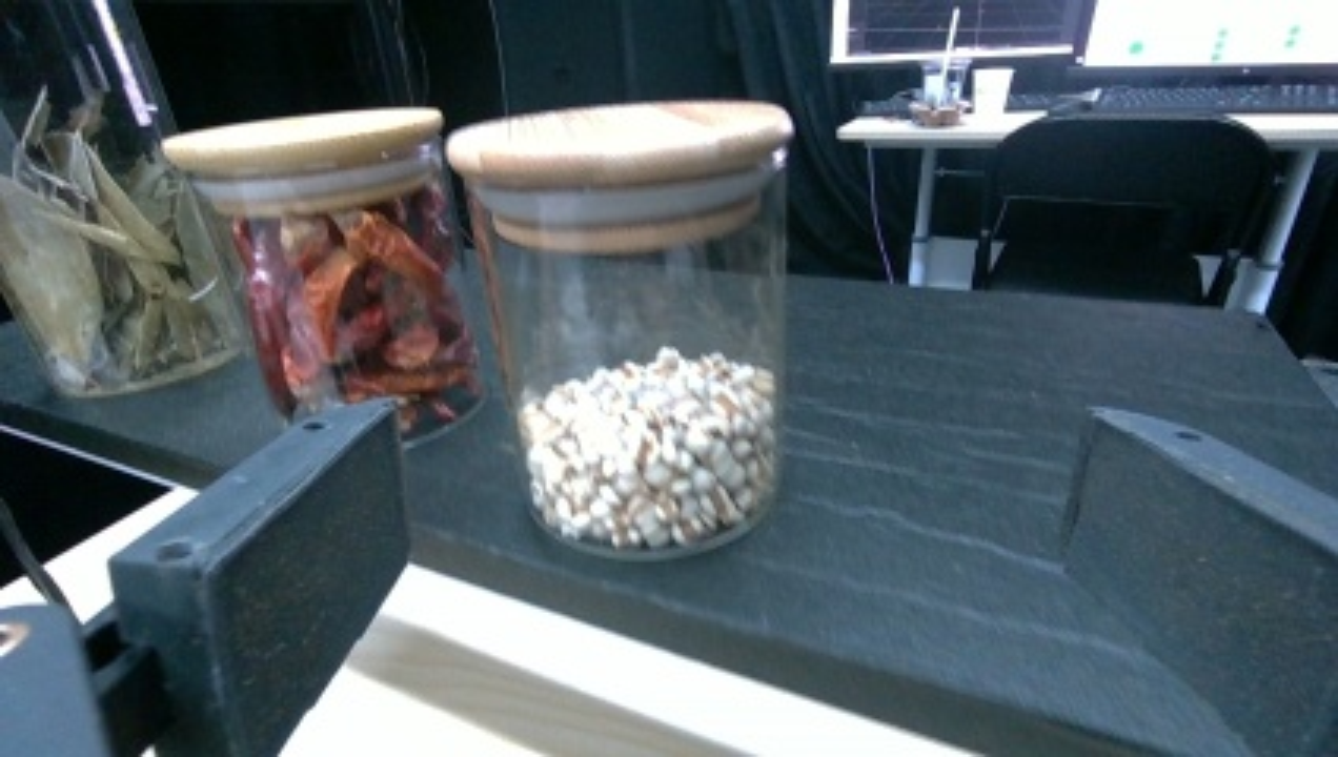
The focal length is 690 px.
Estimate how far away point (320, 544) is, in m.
0.071
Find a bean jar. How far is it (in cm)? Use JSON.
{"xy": [639, 323], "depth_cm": 12.6}
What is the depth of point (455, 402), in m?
0.203
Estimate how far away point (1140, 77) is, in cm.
144.0
